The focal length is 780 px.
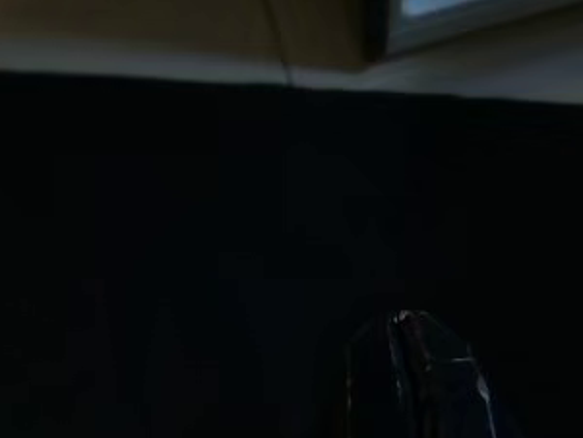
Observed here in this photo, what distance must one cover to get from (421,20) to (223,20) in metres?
0.219

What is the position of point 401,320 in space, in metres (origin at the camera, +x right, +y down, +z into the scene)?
(0.013, 0.012, 0.088)

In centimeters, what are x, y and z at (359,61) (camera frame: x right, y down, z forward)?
(6.6, -15.1, 73.9)

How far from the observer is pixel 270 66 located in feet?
2.477

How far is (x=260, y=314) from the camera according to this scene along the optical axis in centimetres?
65.9

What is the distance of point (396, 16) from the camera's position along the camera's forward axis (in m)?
0.643

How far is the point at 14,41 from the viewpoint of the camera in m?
0.821

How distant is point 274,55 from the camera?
0.759 m

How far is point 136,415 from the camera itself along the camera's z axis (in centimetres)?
64.3

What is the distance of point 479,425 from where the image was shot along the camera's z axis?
0.253 feet

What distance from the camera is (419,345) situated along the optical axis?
8.5 centimetres

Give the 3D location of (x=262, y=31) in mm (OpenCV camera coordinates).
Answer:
(-27, -185, 771)

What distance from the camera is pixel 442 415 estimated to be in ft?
0.255
